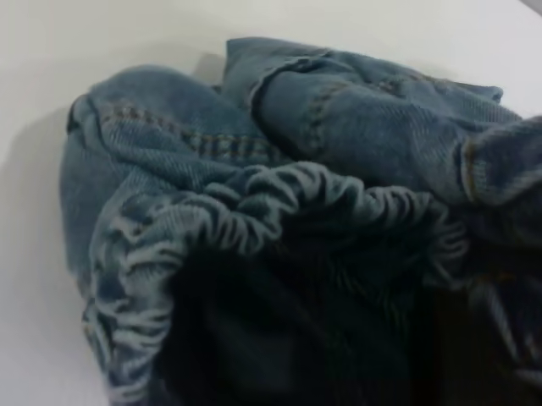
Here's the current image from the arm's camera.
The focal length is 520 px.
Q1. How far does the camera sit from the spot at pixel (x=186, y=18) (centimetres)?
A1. 32.6 cm.

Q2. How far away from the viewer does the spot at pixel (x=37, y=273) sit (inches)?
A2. 10.3 in.

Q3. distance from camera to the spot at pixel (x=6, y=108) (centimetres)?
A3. 26.1 cm.

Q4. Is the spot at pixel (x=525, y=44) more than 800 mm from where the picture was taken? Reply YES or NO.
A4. NO.

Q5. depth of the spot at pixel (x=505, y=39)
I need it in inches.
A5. 21.4 in.

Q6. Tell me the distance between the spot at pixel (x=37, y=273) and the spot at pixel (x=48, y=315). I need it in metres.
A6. 0.022 m.

